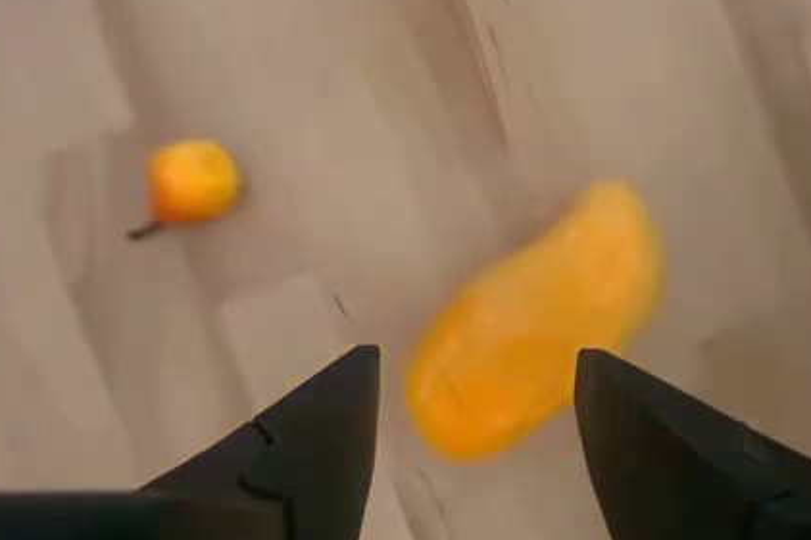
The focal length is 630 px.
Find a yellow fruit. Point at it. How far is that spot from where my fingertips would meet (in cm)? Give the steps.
Where the fingertips would meet: pixel (492, 371), depth ≈ 10.9 cm
Yellow fruit: pixel (537, 319), depth ≈ 21.8 cm
Ahead = object depth - fingertip depth = 21.8 - 10.9 = 10.9 cm
Right of the fingertips ≈ 2.6 cm
Down from the fingertips ≈ 0.1 cm
Straight-line distance = √(ahead² + right² + down²) = √(10.9² + 2.6² + 0.1²) = 11.2 cm
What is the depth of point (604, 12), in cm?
26.4
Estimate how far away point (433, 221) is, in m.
0.26
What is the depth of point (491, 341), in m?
0.22
